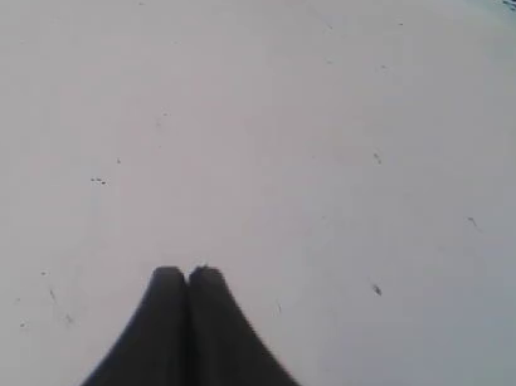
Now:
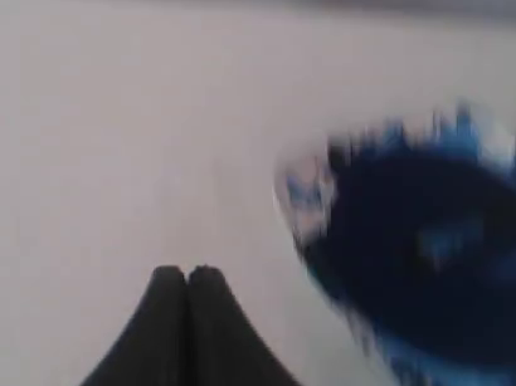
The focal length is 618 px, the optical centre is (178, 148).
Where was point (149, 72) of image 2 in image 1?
out of view
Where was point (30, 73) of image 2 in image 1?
out of view
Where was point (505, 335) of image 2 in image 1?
out of view
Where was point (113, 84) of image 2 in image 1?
out of view
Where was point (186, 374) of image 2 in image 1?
on the gripper
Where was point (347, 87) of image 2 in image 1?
out of view
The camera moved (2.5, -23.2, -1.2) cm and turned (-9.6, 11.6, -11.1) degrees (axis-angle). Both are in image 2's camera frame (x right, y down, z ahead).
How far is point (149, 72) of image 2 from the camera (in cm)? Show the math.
In image 1: out of view, so can't triangulate
Depth ≈ 50.2 cm
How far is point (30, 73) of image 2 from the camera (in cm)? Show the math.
In image 1: out of view, so can't triangulate
Depth ≈ 48.2 cm
